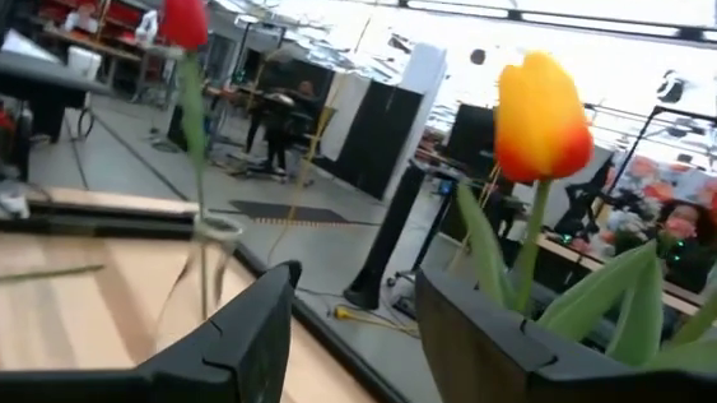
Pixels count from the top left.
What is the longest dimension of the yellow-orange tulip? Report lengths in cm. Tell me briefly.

I'd say 4.8 cm.

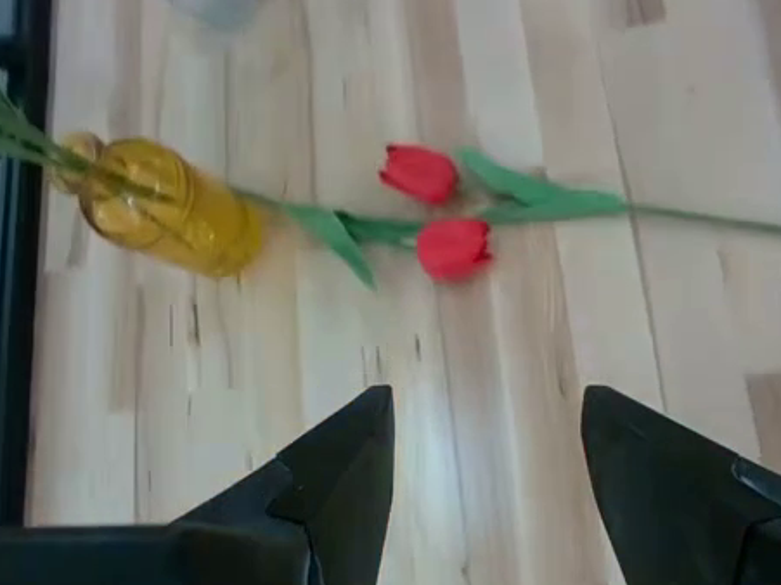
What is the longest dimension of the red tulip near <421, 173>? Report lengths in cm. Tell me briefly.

I'd say 4.5 cm.

